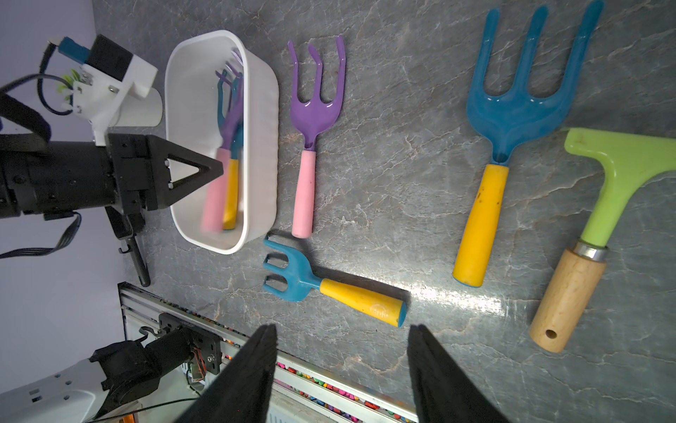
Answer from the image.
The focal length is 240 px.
- In your own frame, how far and which ways do you need to move to touch the green scraper at pixel <614, 171>, in centimeters?
- right: 17.9 centimeters, up: 3.7 centimeters and forward: 8.7 centimeters
- Left/right offset of the large blue fork at pixel <511, 109> with respect to the end effector, in centimeters?
- right: 14.2 centimeters
- State the distance between the gripper fingertips and the small blue rake at pixel <361, 299>. Use centimeters.
- 18.0 centimeters
